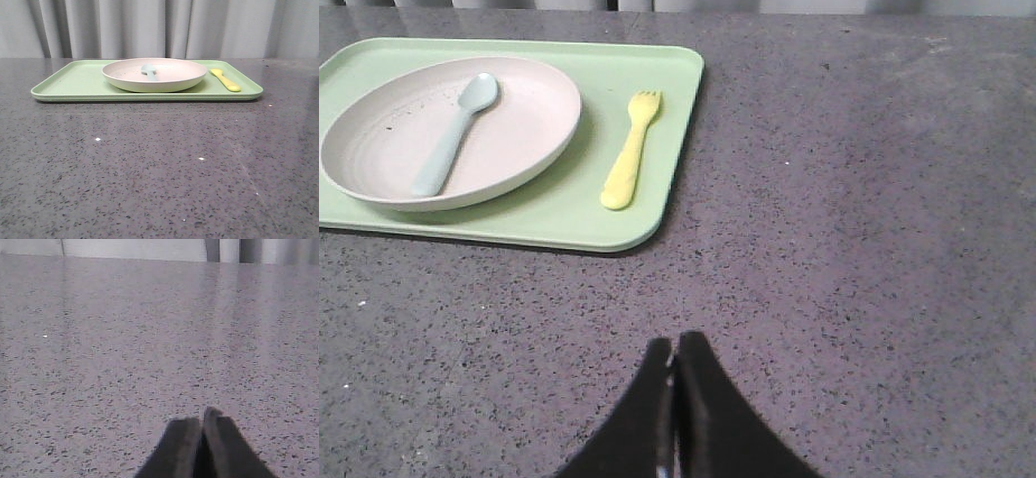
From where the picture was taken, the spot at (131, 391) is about 318 millimetres away.
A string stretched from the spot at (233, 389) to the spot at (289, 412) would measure 42 millimetres.
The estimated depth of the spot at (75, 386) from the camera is 326 millimetres.
